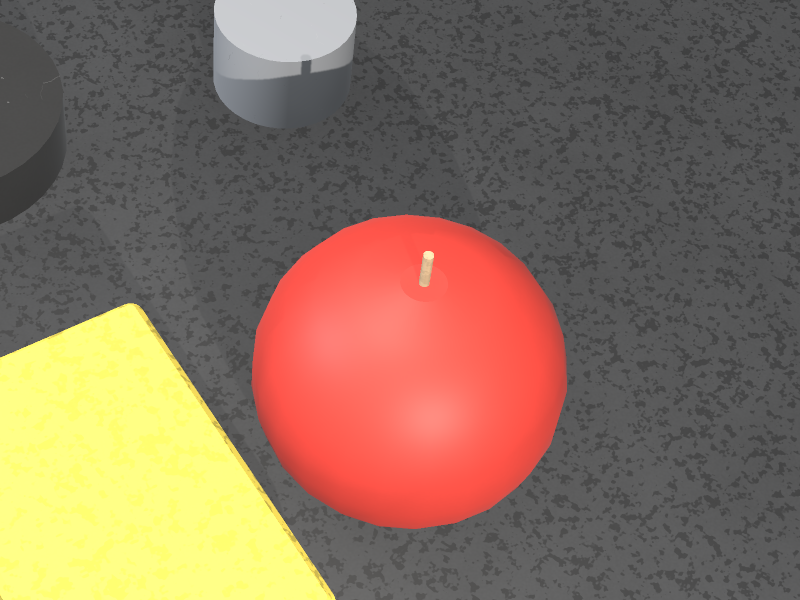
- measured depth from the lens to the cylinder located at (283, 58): 50.3 centimetres
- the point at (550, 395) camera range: 41.2 centimetres
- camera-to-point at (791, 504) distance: 46.1 centimetres
